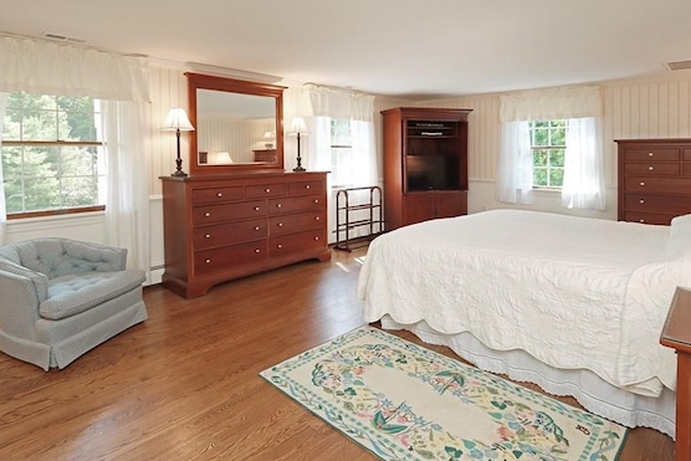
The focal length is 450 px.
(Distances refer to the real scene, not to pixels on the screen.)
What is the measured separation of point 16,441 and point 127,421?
0.46 metres

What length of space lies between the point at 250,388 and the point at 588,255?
200cm

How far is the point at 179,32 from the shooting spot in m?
3.45

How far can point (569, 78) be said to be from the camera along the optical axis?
5491 millimetres

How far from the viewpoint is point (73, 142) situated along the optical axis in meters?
3.94

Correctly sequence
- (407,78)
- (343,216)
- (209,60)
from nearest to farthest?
(209,60) < (407,78) < (343,216)

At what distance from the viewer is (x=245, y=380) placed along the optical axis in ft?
8.36

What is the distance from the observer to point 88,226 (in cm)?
408

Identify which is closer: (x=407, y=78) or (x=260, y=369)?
(x=260, y=369)

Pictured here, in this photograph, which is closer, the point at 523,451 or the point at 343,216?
the point at 523,451

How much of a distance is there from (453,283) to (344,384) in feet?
2.96

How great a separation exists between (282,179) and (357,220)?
2.05m

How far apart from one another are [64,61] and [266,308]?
2.63 m

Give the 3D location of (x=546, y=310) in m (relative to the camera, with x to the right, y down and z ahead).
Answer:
(1.04, 0.41, 2.37)

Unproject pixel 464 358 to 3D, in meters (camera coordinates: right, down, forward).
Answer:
(0.73, 0.79, 2.79)

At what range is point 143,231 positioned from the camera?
171 inches

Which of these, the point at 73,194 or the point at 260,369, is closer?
the point at 260,369

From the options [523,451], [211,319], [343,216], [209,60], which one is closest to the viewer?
[523,451]

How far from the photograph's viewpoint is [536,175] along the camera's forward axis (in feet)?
21.5

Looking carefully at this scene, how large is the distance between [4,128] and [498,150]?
19.4 feet

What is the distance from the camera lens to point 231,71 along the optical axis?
4.82 metres

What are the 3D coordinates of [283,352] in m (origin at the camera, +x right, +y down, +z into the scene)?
(-0.40, 0.79, 2.92)

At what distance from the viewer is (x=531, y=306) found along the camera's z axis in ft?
7.98
